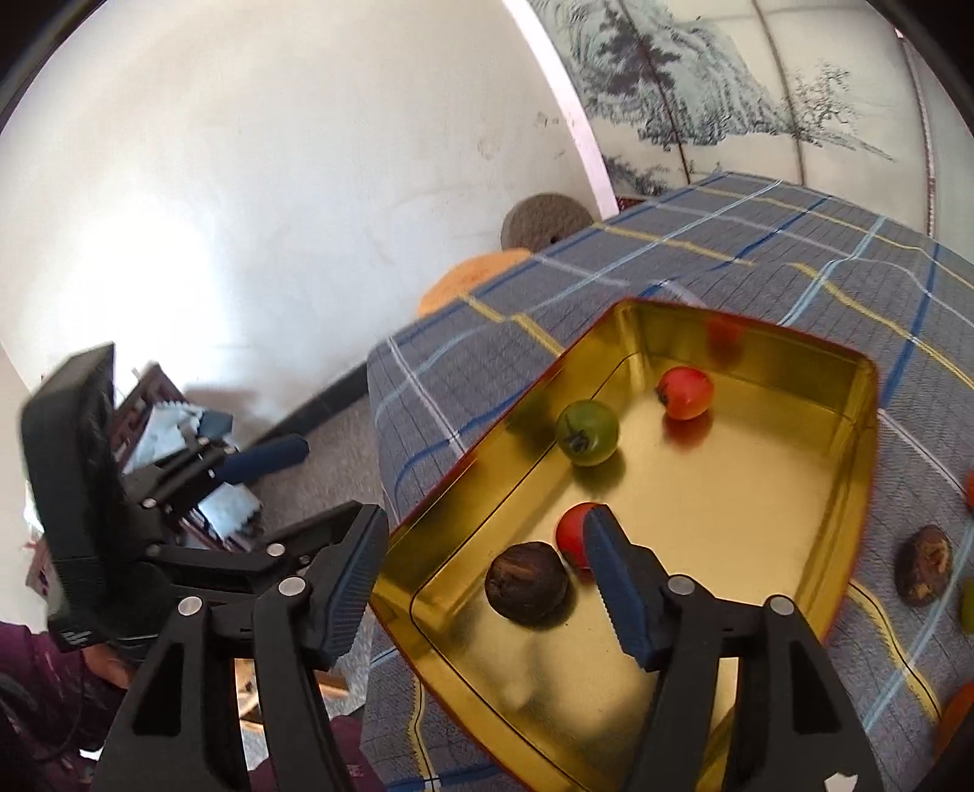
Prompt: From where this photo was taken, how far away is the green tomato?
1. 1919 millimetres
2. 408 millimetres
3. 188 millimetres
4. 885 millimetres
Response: 3

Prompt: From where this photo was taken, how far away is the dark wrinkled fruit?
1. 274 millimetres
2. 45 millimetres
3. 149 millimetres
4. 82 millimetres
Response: 3

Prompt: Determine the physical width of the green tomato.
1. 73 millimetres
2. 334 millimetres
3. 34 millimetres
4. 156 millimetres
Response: 3

